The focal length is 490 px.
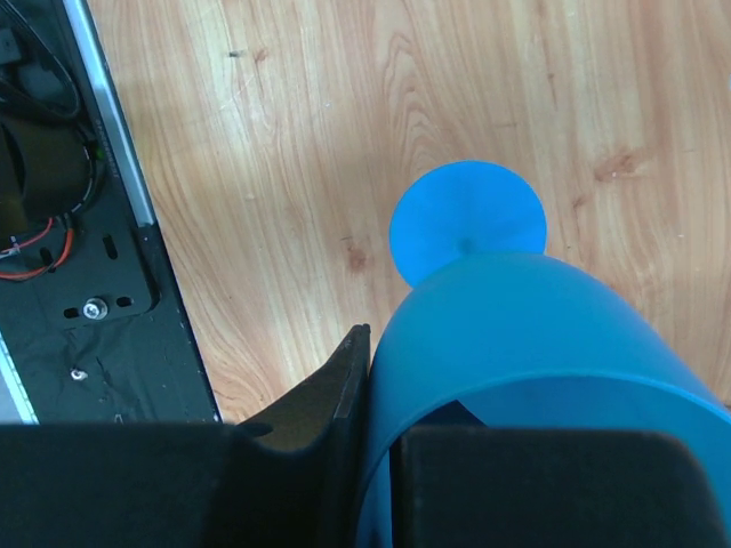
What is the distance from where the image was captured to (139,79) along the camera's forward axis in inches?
11.52

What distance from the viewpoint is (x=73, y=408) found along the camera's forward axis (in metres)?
0.341

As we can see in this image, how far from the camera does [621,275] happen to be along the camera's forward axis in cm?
30.0

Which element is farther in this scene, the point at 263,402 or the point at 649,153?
the point at 263,402

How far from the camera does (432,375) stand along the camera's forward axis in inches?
3.33

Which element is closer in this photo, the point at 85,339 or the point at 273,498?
the point at 273,498

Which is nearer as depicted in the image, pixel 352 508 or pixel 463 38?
pixel 352 508

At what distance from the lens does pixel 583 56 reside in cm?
27.2

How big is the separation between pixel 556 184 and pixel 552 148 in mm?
21

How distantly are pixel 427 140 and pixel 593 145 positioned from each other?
0.325 ft

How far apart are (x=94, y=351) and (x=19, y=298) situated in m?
0.054

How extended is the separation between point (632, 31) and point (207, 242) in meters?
0.281

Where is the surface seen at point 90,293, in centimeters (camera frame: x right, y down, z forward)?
(-17.1, 1.2, 31.8)

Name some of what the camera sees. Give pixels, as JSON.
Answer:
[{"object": "blue glass", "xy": [537, 343]}]

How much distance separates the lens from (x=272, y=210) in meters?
0.306

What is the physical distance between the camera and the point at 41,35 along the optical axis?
11.20 inches

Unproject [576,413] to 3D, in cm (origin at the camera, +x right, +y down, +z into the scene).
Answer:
(5.5, 3.6, 12.4)

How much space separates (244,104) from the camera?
292 millimetres
